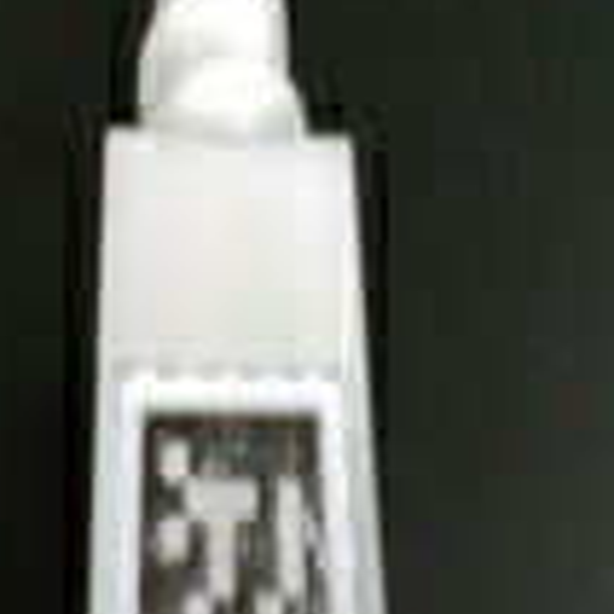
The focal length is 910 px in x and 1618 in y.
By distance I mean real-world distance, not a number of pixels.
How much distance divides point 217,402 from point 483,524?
2.00 inches

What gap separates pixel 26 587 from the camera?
4.74 inches

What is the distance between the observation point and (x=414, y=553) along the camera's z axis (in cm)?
13.1

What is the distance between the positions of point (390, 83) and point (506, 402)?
1.51 inches

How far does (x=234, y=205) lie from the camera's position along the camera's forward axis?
0.359 feet

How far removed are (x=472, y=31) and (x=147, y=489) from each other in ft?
0.305

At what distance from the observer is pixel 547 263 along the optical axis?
15.2cm

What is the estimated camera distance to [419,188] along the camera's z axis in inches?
6.04

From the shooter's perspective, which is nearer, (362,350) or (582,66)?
(362,350)

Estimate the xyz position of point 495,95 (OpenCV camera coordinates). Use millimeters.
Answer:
(33, -21, 162)

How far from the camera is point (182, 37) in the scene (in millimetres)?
124

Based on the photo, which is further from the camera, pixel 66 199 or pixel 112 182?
pixel 66 199

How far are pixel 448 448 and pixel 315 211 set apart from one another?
3.9cm

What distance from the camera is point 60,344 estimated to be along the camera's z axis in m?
0.134

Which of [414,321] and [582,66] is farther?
[582,66]

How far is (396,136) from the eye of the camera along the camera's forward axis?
0.512 ft

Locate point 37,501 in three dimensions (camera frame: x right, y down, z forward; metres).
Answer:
(-0.037, 0.015, 0.125)

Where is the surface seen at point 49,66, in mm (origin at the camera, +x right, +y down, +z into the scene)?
(-43, -22, 150)

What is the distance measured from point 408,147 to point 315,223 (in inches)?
1.95

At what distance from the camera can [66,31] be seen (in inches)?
6.03

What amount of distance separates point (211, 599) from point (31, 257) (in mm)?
59

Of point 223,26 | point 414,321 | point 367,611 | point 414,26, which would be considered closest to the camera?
point 367,611

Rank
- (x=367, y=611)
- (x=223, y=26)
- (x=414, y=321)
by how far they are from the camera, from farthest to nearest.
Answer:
1. (x=414, y=321)
2. (x=223, y=26)
3. (x=367, y=611)
